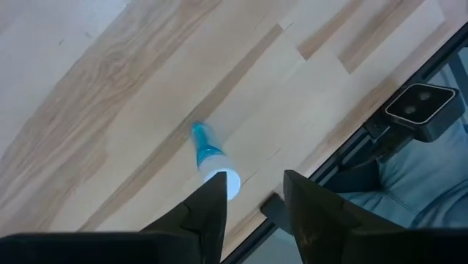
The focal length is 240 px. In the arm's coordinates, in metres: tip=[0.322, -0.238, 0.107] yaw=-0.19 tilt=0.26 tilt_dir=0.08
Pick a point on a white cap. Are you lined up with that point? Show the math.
White cap: at (216, 163)
Spot straight below the gripper: (215, 121)
Offset right in the picture ≈ -0.014 m
Offset up in the picture ≈ -0.008 m
Picture right, in the arm's axes = (cos(yaw), sin(yaw)) = (cos(-0.19), sin(-0.19)) = (0.982, -0.189)
Picture up, in the arm's axes = (-sin(yaw), cos(yaw)) = (0.189, 0.982)
Move = offset right × picture right + offset up × picture up = -0.014 × (0.982, -0.189) + (-0.008) × (0.189, 0.982) = (-0.015, -0.005) m
Target = tip + move = (0.322, -0.238) + (-0.015, -0.005) = (0.307, -0.243) m
Length of the move = √((-0.015)² + (-0.005)²) = 0.016 m
Lined up (within 0.02 m)? 0.016 < 0.02, so yes
